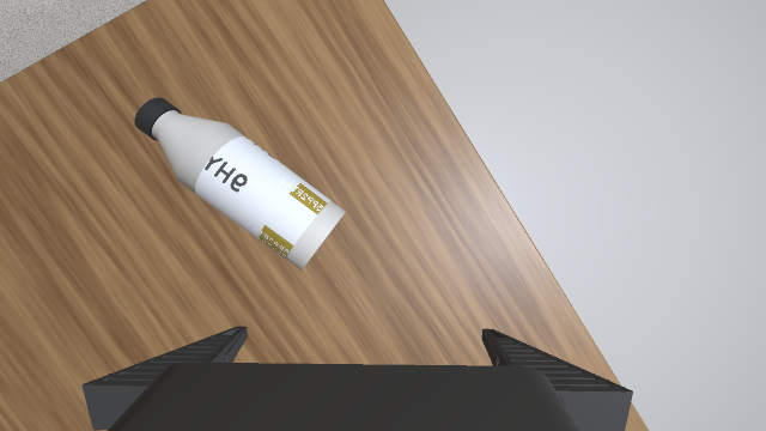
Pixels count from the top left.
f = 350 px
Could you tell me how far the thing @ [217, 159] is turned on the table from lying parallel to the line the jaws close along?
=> around 37 deg
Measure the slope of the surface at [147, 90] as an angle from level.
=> around 0 deg
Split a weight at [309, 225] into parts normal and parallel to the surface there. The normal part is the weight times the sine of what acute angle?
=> around 79 deg
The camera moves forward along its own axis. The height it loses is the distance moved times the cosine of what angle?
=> around 6 deg
